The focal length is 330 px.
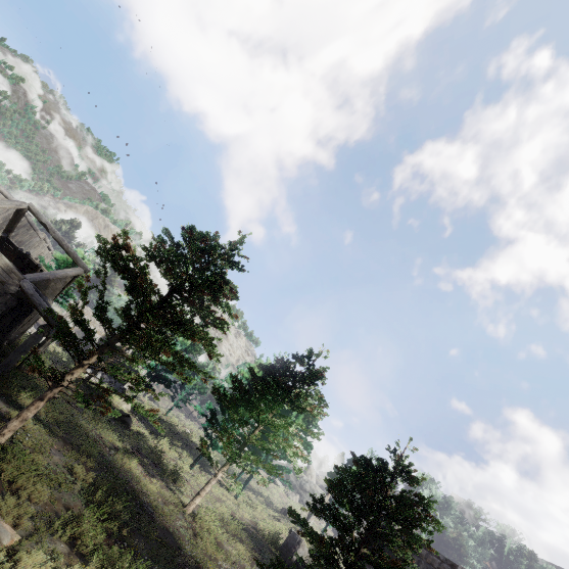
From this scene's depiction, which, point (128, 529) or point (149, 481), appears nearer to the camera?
point (128, 529)

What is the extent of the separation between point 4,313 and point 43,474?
895 centimetres

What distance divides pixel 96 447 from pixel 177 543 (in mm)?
5452

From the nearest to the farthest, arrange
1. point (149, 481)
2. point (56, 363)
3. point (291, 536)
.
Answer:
point (149, 481) < point (291, 536) < point (56, 363)

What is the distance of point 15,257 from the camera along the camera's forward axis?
67.2ft

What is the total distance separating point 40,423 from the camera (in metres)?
12.8

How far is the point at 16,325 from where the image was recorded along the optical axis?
1741cm

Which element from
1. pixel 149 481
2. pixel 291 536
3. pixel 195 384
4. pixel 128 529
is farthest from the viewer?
pixel 195 384

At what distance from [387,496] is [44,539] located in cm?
946

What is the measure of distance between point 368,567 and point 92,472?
15.0m

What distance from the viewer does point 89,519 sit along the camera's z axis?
8.84m

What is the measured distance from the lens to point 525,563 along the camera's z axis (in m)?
70.9

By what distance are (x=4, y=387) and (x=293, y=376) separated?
1386 centimetres

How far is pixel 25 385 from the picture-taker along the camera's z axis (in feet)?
52.3

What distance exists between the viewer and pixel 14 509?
7.36 m

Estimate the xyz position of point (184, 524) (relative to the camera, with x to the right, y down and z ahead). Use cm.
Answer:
(-470, 1127, 1453)

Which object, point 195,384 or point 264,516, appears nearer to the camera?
point 264,516

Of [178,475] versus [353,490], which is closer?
[353,490]

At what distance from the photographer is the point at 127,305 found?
13.3 meters

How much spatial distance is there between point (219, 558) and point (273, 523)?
13908mm

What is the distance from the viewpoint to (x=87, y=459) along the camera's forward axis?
13.3 metres

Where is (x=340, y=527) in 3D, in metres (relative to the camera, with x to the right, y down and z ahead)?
(1.71, 7.53, 9.74)

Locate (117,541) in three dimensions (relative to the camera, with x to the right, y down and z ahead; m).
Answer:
(-5.22, 8.09, 9.63)
